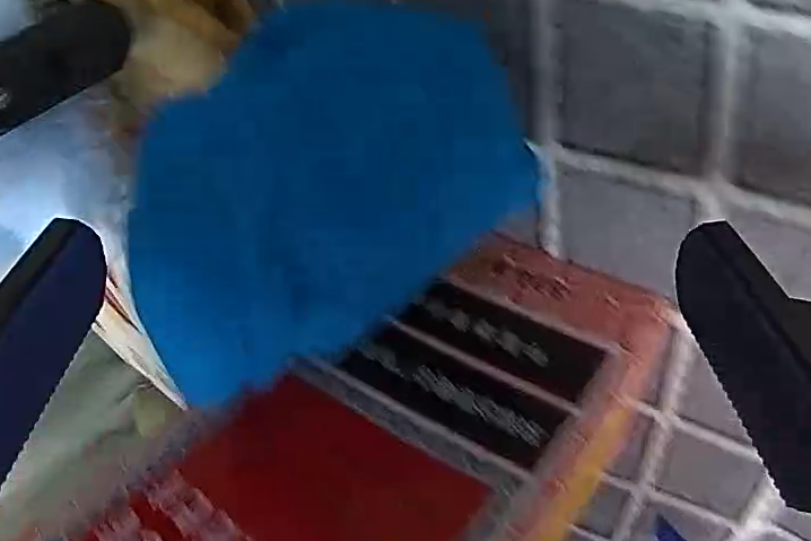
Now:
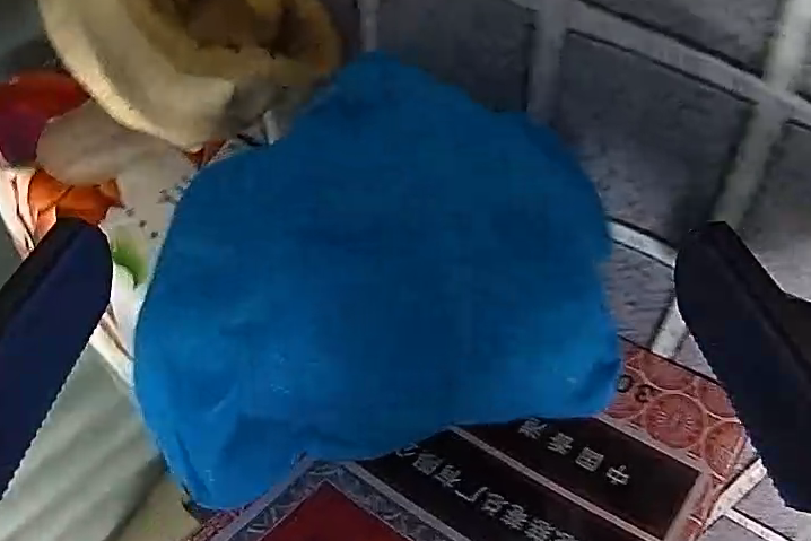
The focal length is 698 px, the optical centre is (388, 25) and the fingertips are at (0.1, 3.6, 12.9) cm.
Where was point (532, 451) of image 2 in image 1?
[461, 338]
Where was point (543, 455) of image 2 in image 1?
[471, 341]
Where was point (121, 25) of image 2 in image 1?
out of view
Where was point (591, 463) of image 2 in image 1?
[513, 346]
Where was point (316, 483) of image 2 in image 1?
[281, 372]
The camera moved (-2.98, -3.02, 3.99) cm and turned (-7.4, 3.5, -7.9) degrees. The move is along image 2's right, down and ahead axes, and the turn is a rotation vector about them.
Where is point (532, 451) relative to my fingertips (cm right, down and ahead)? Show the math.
Match in image 1: (461, 338)
Lens distortion: too large to triangulate
Depth by eye ≈ 11.6 cm
Right of the camera ≈ 2.8 cm
Down from the camera ≈ 8.3 cm
From the fingertips = (right, down, depth) - fingertips = (2.8, 8.3, 11.6) - (0.1, 3.6, 12.9) = (2.7, 4.7, -1.3) cm
If I closed now, would that point be between the fingertips? no
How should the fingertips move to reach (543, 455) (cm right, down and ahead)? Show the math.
Match in image 1: (471, 341)
Lens distortion: too large to triangulate
Depth by eye ≈ 11.5 cm
Right of the camera ≈ 3.0 cm
Down from the camera ≈ 8.4 cm
From the fingertips = (right, down, depth) - fingertips = (3.0, 8.4, 11.5) - (0.1, 3.6, 12.9) = (2.9, 4.8, -1.4) cm
If I closed now, would that point be between the fingertips? no
